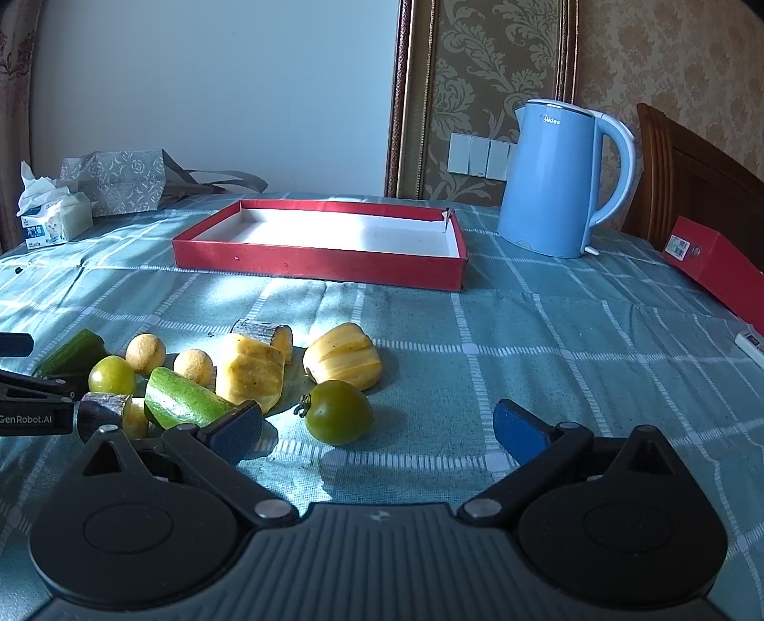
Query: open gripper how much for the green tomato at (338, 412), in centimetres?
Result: Approx. 3.4 centimetres
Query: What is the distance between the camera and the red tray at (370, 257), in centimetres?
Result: Approx. 33.4 centimetres
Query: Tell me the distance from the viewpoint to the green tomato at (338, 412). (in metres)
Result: Approx. 0.173 metres
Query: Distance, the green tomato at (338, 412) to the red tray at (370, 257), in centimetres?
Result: Approx. 19.1 centimetres
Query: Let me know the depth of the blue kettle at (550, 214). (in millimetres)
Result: Approx. 460 millimetres
